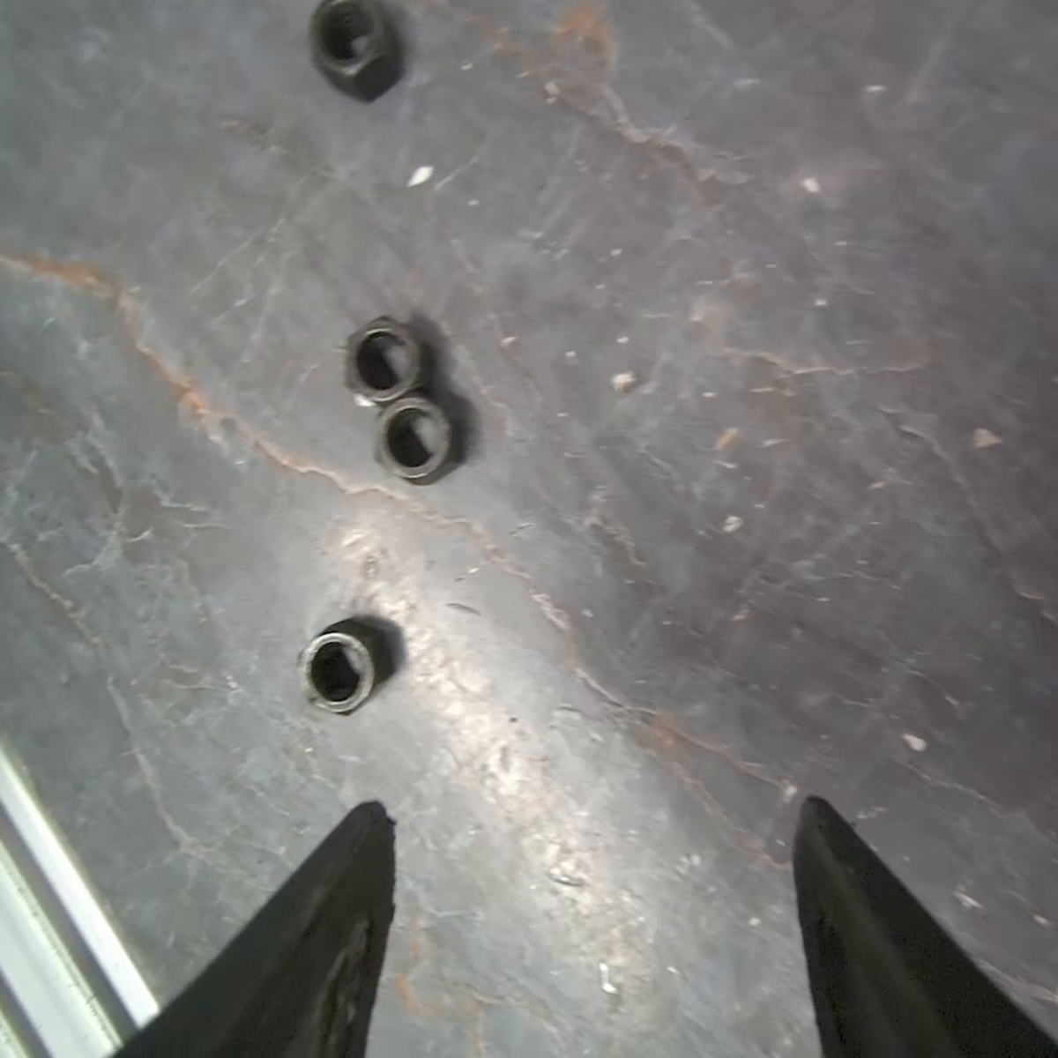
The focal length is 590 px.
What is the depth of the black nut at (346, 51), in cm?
15.4
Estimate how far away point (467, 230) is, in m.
0.167
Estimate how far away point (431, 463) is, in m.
0.156
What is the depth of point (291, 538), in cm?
17.2
